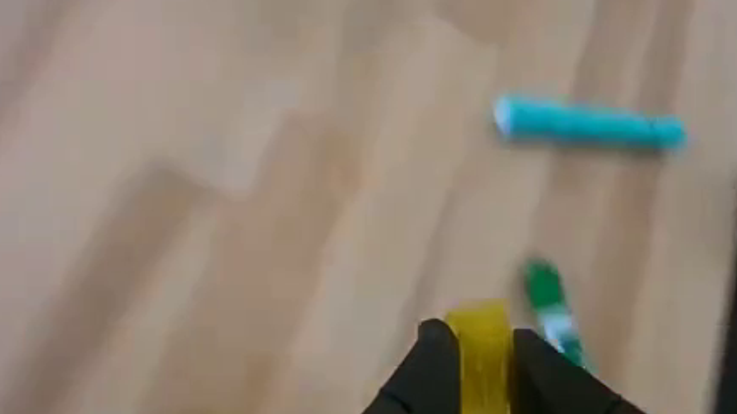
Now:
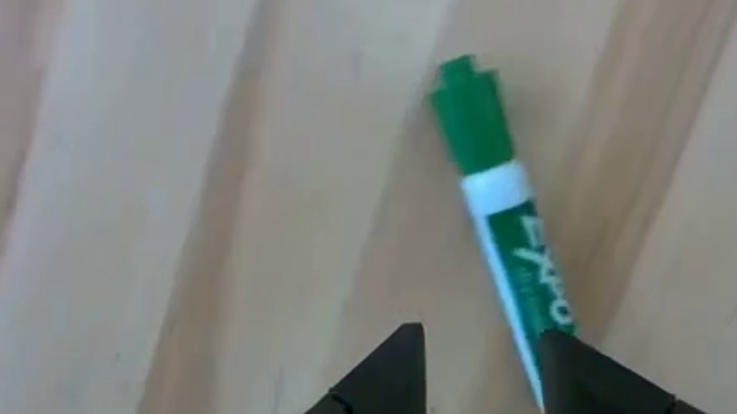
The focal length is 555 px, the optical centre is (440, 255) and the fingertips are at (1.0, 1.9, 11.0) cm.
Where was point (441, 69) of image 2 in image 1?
[529, 263]
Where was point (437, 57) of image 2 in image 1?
[525, 259]
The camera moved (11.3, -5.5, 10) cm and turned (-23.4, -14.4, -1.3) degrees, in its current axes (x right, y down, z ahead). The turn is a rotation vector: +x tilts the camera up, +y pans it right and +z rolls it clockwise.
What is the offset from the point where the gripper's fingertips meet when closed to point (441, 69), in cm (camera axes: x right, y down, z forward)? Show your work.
Match in image 1: (529, 263)
Lens distortion: small
With the camera's turn undone = (529, 263) rotated by (23.4, 14.4, 1.3) degrees = (701, 18)
Shift in x = 701 − 441 = 260 px
Pixels from centre = 701 − 440 = 261 px
Depth = (focal length × move right − pixels from centre × move ahead) / shift = (555 × 11.3 − 261 × 10) / 260 = (6271.5 − 2610) / 260 = 3661.5 / 260 = 14.1 cm
Right of the camera = (x − centre x) × depth / focal length = (441 − 440) × 14.1 / 555 = 0.0 cm
Down from the camera = (y − centre y) × depth / focal length = (69 − 255) × 14.1 / 555 = -4.7 cm
From the fingertips = (right, down, depth) − fingertips = (0.0, -4.7, 14.1) − (1.0, 1.9, 11.0) = (-1.0, -6.6, 3.1) cm
Would closing now pinch that exact spot? no
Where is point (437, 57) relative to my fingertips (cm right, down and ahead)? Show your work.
Match in image 1: (525, 259)
Lens distortion: small
With the camera's turn undone = (525, 259) rotated by (23.4, 14.4, 1.3) degrees = (697, 13)
Shift in x = 697 − 437 = 260 px
Pixels from centre = 697 − 440 = 257 px
Depth = (focal length × move right − pixels from centre × move ahead) / shift = (555 × 11.3 − 257 × 10) / 260 = (6271.5 − 2570) / 260 = 3701.5 / 260 = 14.2 cm
Right of the camera = (x − centre x) × depth / focal length = (437 − 440) × 14.2 / 555 = -0.1 cm
Down from the camera = (y − centre y) × depth / focal length = (57 − 255) × 14.2 / 555 = -5.1 cm
From the fingertips = (right, down, depth) − fingertips = (-0.1, -5.1, 14.2) − (1.0, 1.9, 11.0) = (-1.1, -7.0, 3.2) cm
Would closing now pinch that exact spot? no
